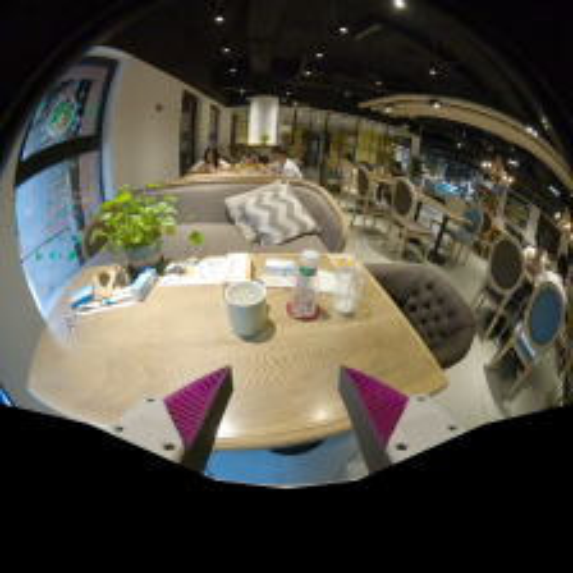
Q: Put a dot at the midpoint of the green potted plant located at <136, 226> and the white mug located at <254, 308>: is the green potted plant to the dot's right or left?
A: left
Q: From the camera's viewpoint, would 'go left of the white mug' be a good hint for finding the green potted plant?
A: yes
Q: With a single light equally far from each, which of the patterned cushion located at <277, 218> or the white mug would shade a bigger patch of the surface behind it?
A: the patterned cushion
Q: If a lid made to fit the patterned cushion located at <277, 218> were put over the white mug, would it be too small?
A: no
